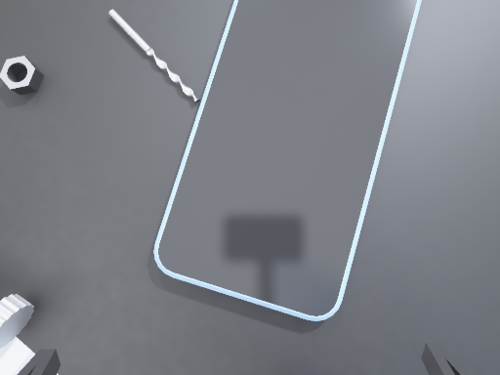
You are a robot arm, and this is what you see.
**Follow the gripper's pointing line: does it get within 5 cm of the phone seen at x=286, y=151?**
Yes.

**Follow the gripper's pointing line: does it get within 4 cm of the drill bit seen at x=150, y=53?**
No.

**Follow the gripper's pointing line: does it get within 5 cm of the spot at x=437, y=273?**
No.

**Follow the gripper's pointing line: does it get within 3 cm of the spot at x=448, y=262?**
No.

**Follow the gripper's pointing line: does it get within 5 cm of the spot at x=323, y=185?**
Yes.

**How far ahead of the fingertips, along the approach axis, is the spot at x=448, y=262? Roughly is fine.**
About 4 cm, forward only.

